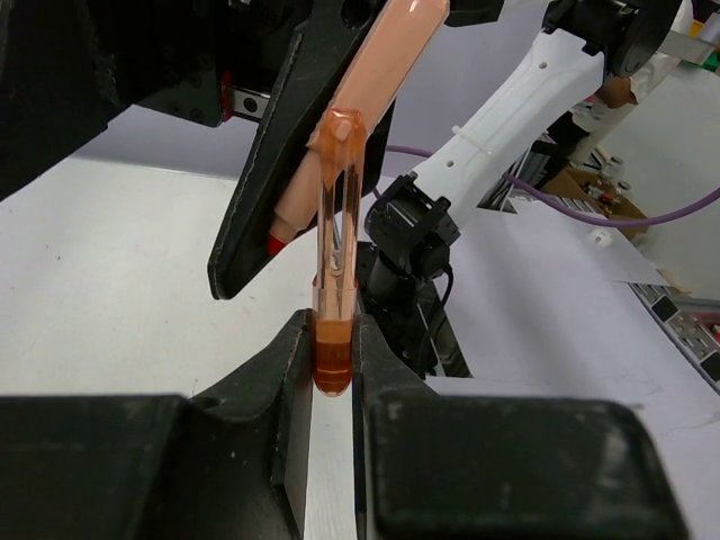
* **the translucent orange highlighter near (341, 134) - width:** 11 millimetres
* **length of the translucent orange highlighter near (341, 134):** 81 millimetres
